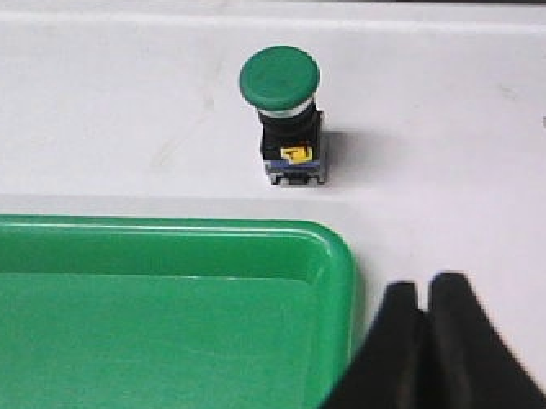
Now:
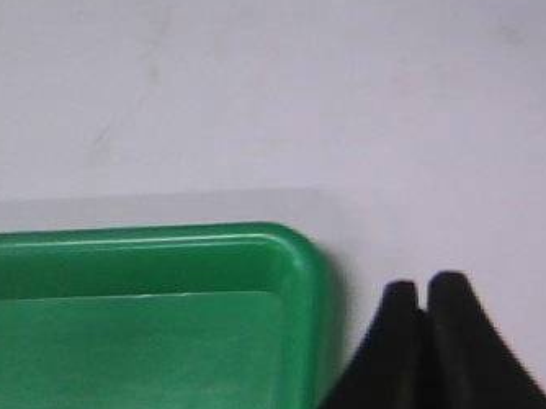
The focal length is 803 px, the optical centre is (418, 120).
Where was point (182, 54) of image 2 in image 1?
[232, 90]
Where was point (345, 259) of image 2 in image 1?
[367, 258]
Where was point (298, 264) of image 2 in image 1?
[331, 258]
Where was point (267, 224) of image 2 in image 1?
[306, 223]
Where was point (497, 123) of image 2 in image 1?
[491, 160]
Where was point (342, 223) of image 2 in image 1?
[363, 230]
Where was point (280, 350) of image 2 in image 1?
[310, 327]
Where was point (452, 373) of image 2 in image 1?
on the gripper
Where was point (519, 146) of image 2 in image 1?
[508, 179]
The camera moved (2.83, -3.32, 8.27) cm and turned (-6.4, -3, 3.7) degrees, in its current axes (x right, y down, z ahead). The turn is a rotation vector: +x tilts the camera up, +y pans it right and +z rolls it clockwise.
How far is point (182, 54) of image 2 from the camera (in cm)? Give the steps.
Match in image 1: (232, 90)
Lens distortion: small
Without the rotation = (232, 90) rotated by (6.4, 3, -3.7) degrees = (270, 11)
Disparity in x = 270 − 182 = 88 px
Pixels from centre = 270 − 418 = -148 px
Depth = (focal length × move right − pixels from centre × move ahead) ÷ disparity = (803 × 2.83 − (-148) × 8.27) ÷ 88 = (2272.49 − (-1223.96)) ÷ 88 = 3496.45 ÷ 88 = 39.7 cm
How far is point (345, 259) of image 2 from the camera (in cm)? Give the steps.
Match in image 1: (367, 258)
Lens distortion: small
Without the rotation = (367, 258) rotated by (6.4, 3, -3.7) degrees = (416, 169)
Disparity in y = 169 − 259 = -90 px
Pixels from centre = 169 − 120 = 49 px
Depth = (focal length × move down − pixels from centre × move ahead) ÷ disparity = (803 × (-3.32) − 49 × 8.27) ÷ (-90) = (-2665.96 − 405.23) ÷ (-90) = -3071.19 ÷ (-90) = 34.1 cm
